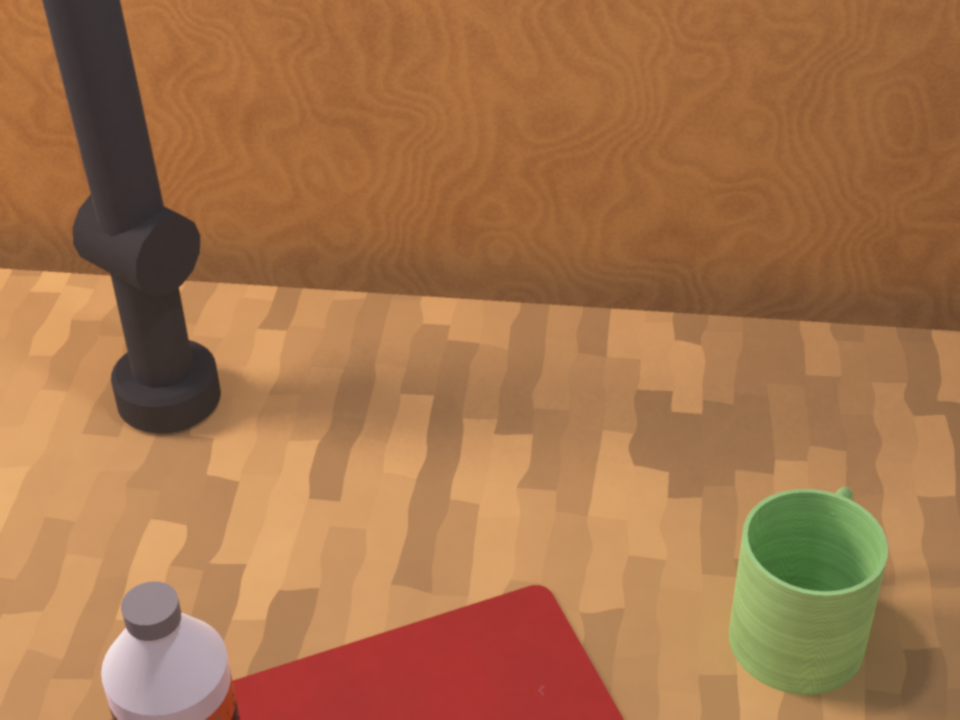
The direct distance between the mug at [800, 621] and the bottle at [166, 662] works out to 37.5 centimetres.
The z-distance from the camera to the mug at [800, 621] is 91.6 centimetres.
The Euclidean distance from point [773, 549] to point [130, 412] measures 48.5 centimetres.
